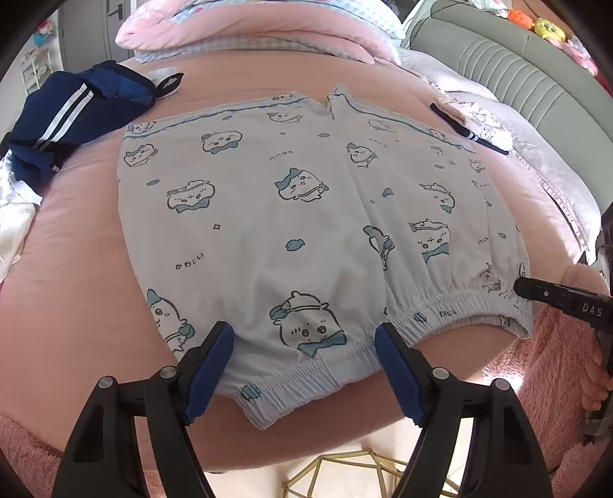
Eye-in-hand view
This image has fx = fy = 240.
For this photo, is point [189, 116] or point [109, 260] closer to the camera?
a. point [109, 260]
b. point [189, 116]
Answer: a
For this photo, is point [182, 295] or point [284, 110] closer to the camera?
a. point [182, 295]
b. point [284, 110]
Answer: a
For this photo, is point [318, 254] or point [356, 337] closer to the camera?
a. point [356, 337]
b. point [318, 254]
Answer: a
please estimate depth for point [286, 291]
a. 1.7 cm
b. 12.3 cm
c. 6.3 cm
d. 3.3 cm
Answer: b
